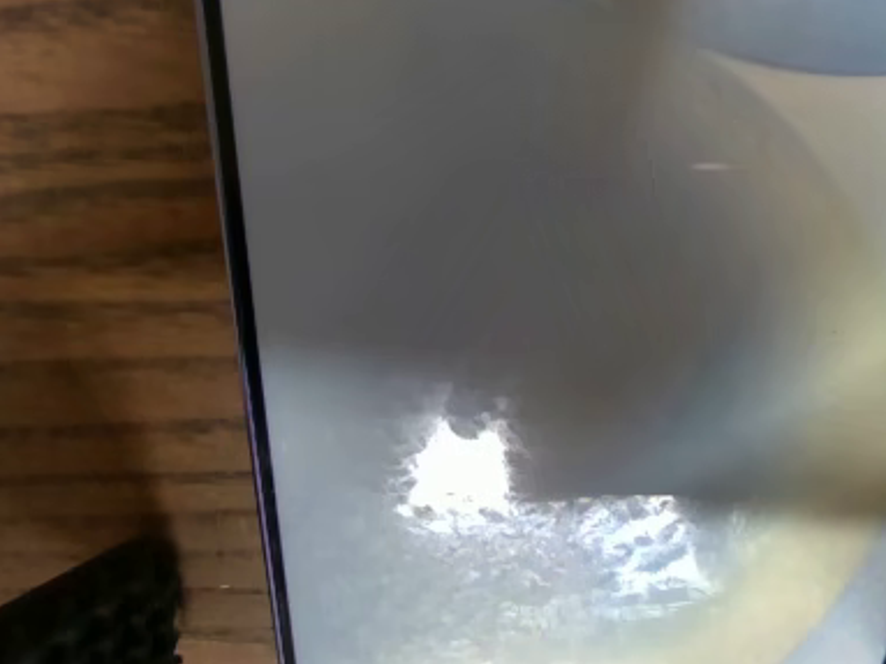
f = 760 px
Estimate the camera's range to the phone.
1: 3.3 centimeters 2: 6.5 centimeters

2

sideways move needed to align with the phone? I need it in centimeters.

Right: 1.3 centimeters

